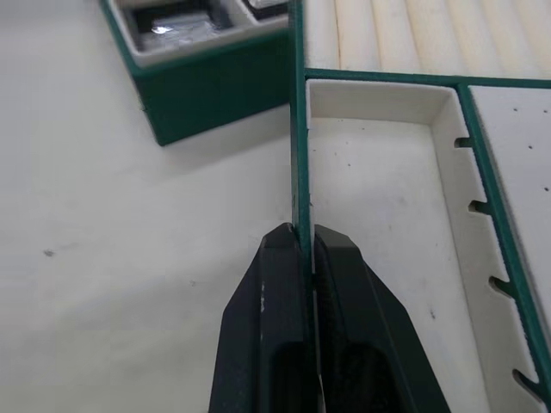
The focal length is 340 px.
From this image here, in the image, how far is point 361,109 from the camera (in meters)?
0.122

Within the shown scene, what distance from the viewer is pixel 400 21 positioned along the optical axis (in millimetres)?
131

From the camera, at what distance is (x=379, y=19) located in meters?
0.130

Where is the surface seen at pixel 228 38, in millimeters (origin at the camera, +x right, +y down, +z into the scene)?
(-22, -82, 161)

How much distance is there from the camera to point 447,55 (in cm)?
12.6

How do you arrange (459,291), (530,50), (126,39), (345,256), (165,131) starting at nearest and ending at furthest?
(345,256), (459,291), (530,50), (126,39), (165,131)

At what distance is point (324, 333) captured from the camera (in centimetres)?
6.9

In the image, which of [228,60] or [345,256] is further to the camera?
[228,60]

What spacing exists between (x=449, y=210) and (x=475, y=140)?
24mm

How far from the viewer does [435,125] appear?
0.415ft

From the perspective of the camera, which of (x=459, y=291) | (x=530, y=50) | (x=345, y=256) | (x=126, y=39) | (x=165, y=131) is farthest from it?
(x=165, y=131)

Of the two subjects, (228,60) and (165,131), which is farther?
(165,131)

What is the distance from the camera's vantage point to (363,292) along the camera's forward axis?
0.067 metres

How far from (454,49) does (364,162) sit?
5.8 cm

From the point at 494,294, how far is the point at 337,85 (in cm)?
7.8

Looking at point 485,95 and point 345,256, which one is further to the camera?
point 485,95

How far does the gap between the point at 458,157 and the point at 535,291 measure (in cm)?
4.8

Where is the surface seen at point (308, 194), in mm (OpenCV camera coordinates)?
(10, -3, 90)

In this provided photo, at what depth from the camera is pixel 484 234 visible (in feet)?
0.326

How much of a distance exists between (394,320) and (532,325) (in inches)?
1.81

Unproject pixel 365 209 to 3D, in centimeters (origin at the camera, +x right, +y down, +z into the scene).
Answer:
(3.2, 0.1, 11.4)

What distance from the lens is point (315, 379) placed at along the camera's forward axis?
7.0 cm

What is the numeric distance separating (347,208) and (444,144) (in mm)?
45
